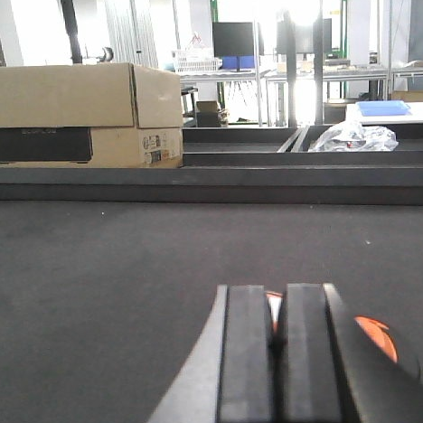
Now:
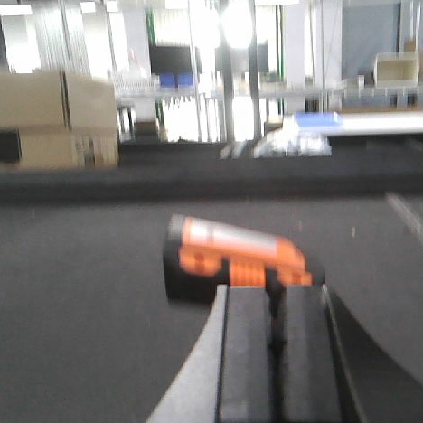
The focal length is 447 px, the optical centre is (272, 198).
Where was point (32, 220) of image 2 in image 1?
[102, 220]
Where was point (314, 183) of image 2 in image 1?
[382, 191]
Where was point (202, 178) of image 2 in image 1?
[266, 182]
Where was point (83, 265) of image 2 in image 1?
[149, 276]
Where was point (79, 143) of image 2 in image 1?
[147, 140]
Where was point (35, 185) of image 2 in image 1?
[105, 183]
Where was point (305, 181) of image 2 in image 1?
[374, 188]
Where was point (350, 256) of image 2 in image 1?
out of view
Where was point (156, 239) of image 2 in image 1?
[220, 250]
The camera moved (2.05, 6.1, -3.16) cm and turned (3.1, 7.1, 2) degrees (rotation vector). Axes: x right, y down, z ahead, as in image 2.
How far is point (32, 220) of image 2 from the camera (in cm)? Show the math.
In image 1: (102, 220)
Lens distortion: small
Corrected for the turn = (102, 220) rotated by (-3.1, -7.1, -2) degrees = (35, 254)
Disparity in y = 254 - 220 = 34 px
Pixels from centre = 254 - 198 = 56 px
Depth = (focal length * move down - pixels from centre * move ahead) / disparity = (447 * 6.1 - 56 * (-3.16)) / 34 = (2726.7 - (-176.96)) / 34 = 2903.66 / 34 = 85.4 cm
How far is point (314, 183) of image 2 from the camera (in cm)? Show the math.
In image 1: (382, 191)
Lens distortion: small
Corrected for the turn = (382, 191) rotated by (-3.1, -7.1, -2) degrees = (325, 212)
Disparity in y = 212 - 183 = 29 px
Pixels from centre = 212 - 198 = 14 px
Depth = (focal length * move down - pixels from centre * move ahead) / disparity = (447 * 6.1 - 14 * (-3.16)) / 29 = (2726.7 - (-44.24)) / 29 = 2770.94 / 29 = 95.5 cm
